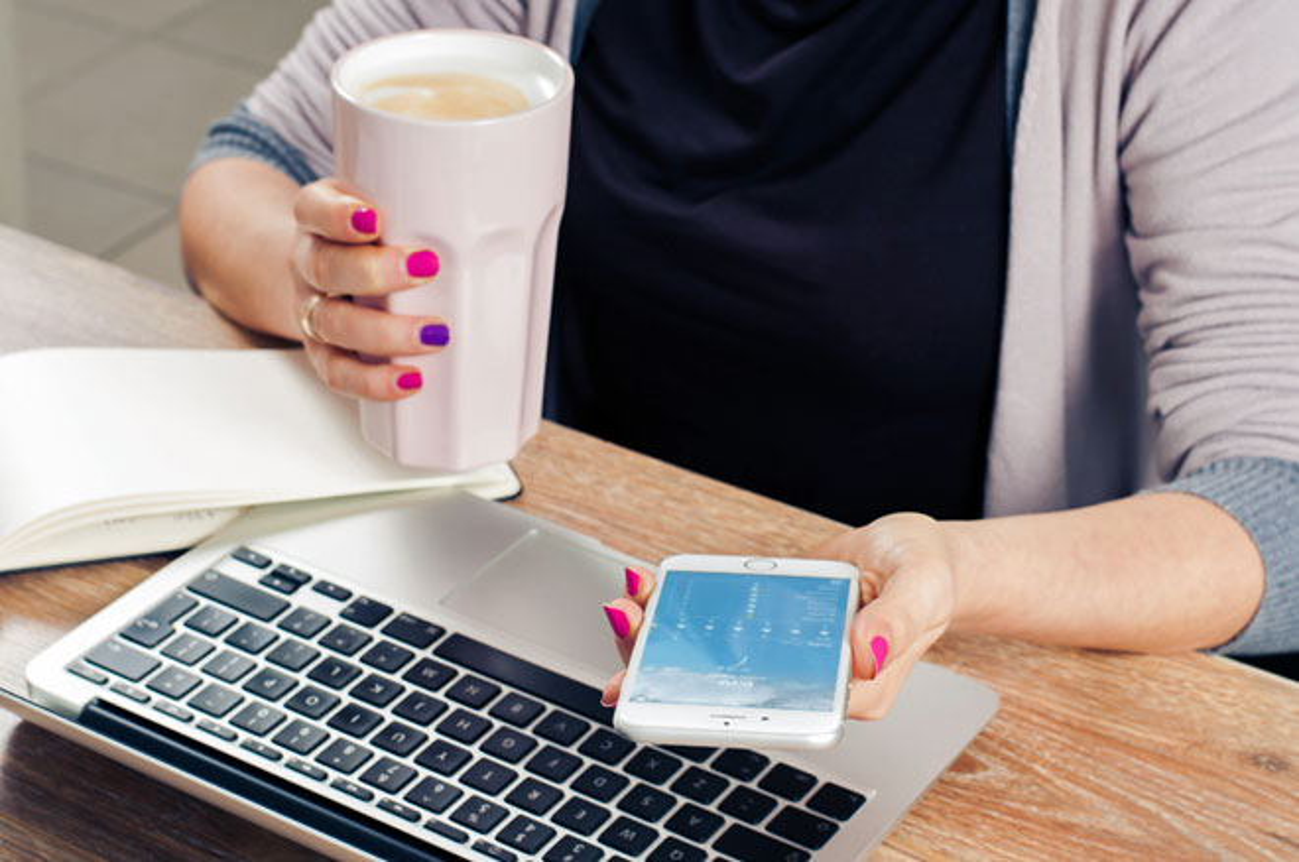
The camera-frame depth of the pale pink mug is 79.3cm.
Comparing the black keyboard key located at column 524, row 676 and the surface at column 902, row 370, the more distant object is the surface at column 902, row 370.
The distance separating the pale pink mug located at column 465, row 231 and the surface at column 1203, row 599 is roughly 30.6cm.
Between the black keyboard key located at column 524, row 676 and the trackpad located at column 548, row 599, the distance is 5.1cm.
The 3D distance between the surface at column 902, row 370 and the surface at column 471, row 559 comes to 29.6cm.
